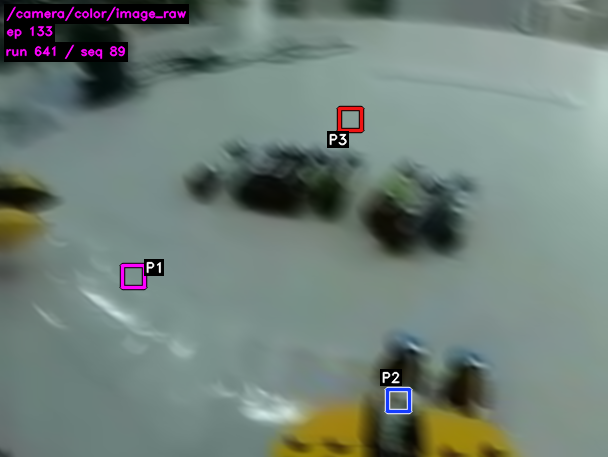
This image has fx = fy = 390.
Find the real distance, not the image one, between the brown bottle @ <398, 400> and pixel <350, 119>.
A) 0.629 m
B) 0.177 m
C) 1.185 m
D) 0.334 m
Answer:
D
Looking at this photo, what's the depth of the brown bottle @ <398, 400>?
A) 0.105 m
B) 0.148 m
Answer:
A
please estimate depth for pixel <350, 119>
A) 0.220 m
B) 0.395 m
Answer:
B
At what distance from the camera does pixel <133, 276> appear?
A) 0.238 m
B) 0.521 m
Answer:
A
